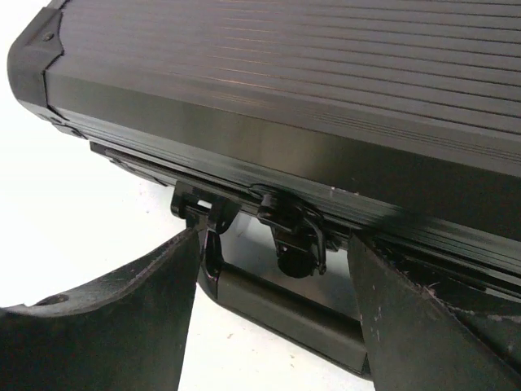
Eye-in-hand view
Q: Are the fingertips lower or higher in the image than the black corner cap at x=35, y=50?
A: lower
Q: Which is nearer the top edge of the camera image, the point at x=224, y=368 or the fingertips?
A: the fingertips
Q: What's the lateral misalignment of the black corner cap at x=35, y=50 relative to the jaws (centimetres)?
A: left by 11.3 centimetres
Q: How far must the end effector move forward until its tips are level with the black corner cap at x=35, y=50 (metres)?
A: 0.075 metres
